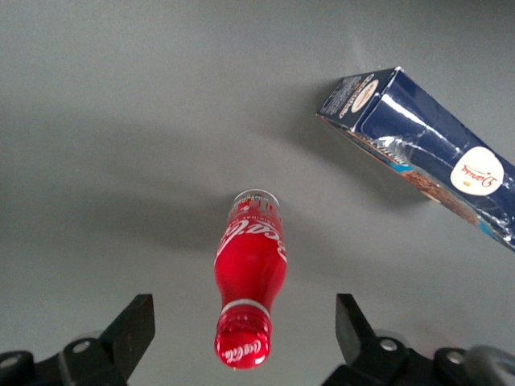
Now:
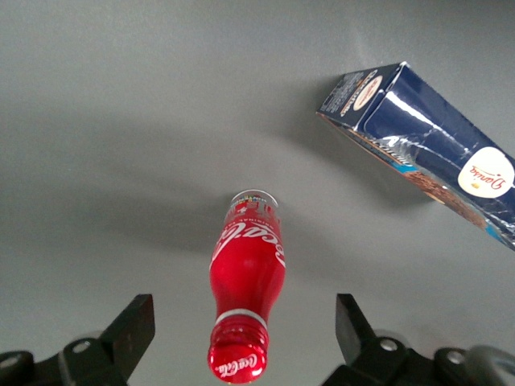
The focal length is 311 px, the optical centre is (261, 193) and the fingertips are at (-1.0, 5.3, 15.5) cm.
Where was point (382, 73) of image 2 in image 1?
[378, 77]
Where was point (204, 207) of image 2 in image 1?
[208, 206]
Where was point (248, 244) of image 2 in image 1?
[251, 239]
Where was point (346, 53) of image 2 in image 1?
[345, 57]
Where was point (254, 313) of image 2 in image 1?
[258, 303]
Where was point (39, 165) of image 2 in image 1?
[49, 165]
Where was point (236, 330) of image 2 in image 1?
[241, 318]
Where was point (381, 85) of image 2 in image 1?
[377, 89]
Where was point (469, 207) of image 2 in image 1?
[462, 204]
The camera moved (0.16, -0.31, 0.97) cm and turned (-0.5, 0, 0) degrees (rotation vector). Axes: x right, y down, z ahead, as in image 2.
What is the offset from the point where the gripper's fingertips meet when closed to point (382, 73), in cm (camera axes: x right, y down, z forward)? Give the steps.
Same point in image 1: (378, 77)
Lens distortion: small
Corrected for the turn = (378, 77) rotated by (0.5, 0, 0) degrees = (378, 74)
Shift in x = 378 - 382 = -4 px, too small to triangulate
Depth by eye ≈ 18.1 cm
Right of the camera = (x - centre x) · depth / focal length = (382 - 261) · 18.1 / 311 = 7.0 cm
Down from the camera = (y - centre y) · depth / focal length = (73 - 193) · 18.1 / 311 = -7.0 cm
From the fingertips = (right, down, depth) - fingertips = (7.0, -7.0, 18.1) - (-1.0, 5.3, 15.5) = (8.0, -12.3, 2.6) cm
Between the fingers? no
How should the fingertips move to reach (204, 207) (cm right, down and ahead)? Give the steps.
Same point in image 1: (208, 206)
Lens distortion: small
Corrected for the turn = (208, 206) rotated by (0.5, 0, 0) degrees = (208, 203)
Shift in x = 208 - 204 = 4 px, too small to triangulate
Depth by eye ≈ 31.5 cm
Right of the camera = (x - centre x) · depth / focal length = (204 - 261) · 31.5 / 311 = -5.8 cm
Down from the camera = (y - centre y) · depth / focal length = (207 - 193) · 31.5 / 311 = 1.4 cm
From the fingertips = (right, down, depth) - fingertips = (-5.8, 1.4, 31.5) - (-1.0, 5.3, 15.5) = (-4.8, -3.9, 16.0) cm
Between the fingers? no
